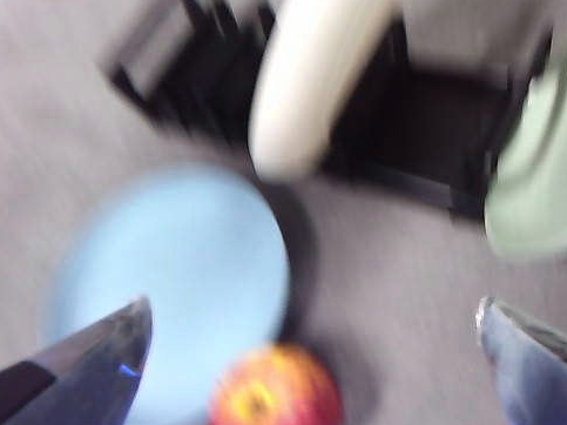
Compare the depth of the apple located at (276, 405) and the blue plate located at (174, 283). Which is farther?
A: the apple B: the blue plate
B
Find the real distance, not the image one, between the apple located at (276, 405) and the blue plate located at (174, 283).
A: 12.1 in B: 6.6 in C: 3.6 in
B
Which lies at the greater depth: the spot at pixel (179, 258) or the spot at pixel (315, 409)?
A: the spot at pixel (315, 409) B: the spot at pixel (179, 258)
B
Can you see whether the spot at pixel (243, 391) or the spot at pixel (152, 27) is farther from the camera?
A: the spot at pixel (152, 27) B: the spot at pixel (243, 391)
A
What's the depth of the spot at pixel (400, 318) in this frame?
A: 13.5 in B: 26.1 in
A
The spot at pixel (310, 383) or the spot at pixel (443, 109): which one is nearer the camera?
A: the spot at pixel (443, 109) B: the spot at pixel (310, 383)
B
